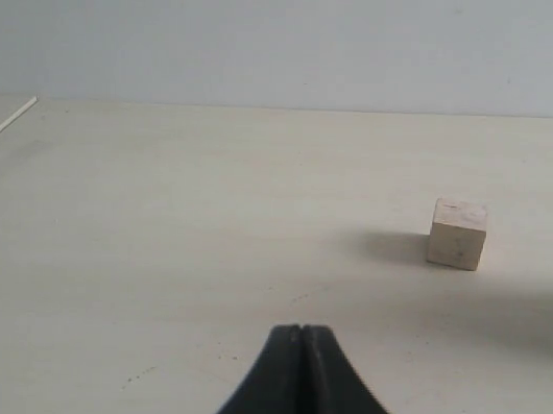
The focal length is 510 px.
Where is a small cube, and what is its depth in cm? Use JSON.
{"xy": [456, 240], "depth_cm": 39.9}
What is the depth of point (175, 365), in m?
0.330
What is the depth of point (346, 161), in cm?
55.5
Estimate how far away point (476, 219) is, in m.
0.400
